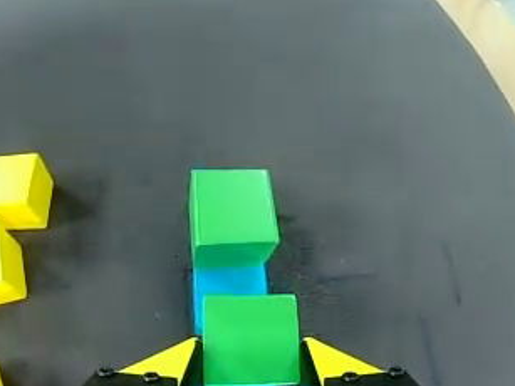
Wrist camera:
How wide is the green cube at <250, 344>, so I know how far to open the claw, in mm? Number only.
29
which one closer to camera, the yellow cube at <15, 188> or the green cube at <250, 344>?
green cube
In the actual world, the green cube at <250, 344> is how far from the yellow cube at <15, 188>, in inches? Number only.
5.2
